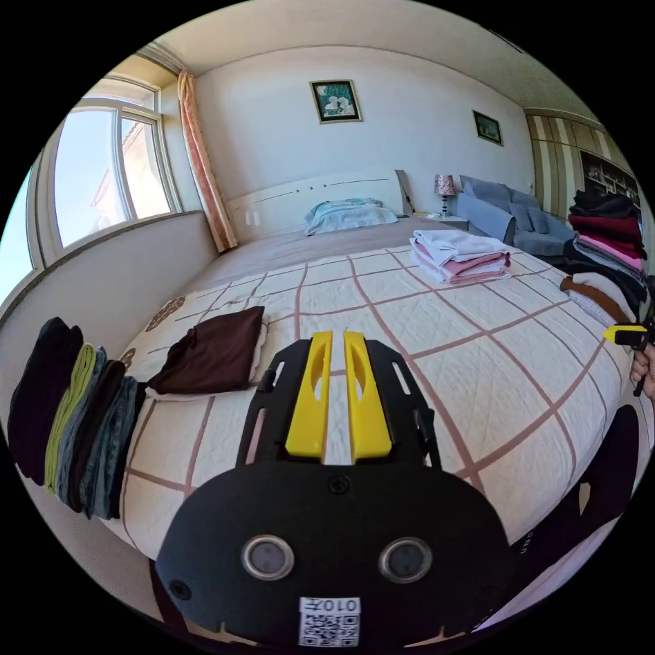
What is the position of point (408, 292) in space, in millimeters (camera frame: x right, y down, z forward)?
(228, -99, 517)

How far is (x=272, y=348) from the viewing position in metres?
0.42

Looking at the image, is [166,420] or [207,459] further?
[166,420]

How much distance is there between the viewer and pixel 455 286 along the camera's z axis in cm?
50.7

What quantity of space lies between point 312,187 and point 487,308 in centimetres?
212.4

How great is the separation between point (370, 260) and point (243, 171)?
2051 millimetres

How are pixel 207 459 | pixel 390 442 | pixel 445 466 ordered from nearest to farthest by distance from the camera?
pixel 390 442, pixel 445 466, pixel 207 459

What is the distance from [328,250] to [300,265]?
264mm

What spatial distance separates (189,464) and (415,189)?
283.1cm

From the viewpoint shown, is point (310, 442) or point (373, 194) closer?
point (310, 442)

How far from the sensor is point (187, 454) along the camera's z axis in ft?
0.76

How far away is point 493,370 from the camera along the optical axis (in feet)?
0.83

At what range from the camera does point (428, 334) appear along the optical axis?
0.37m

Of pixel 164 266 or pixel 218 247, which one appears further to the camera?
pixel 218 247

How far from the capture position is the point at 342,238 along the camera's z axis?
49.78 inches

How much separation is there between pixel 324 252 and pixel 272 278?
1.244 feet

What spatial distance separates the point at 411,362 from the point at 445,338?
10.1 cm

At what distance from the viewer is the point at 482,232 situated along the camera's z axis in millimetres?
1606

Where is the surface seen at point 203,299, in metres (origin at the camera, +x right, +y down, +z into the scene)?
(-0.589, -0.136, 0.808)

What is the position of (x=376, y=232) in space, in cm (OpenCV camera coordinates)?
(35.9, -70.5, 131.1)

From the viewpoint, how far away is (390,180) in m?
1.79

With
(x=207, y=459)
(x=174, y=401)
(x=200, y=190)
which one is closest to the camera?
(x=207, y=459)

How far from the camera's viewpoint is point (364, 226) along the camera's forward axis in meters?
1.58
